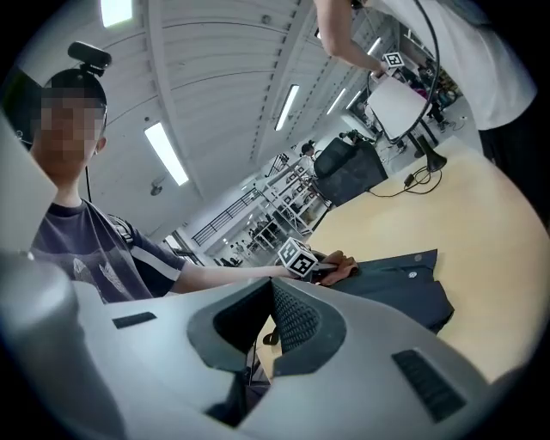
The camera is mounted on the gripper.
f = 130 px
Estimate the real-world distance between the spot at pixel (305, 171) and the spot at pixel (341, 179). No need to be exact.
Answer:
About 3.3 metres
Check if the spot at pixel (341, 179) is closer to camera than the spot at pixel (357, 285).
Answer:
No
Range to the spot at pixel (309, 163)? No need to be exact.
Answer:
About 4.0 metres
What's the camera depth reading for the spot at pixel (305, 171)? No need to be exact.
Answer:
About 3.9 metres
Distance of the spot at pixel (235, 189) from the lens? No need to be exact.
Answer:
About 4.0 metres
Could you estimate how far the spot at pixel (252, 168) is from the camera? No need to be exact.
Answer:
About 3.8 metres
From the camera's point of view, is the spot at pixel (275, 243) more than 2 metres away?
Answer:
Yes
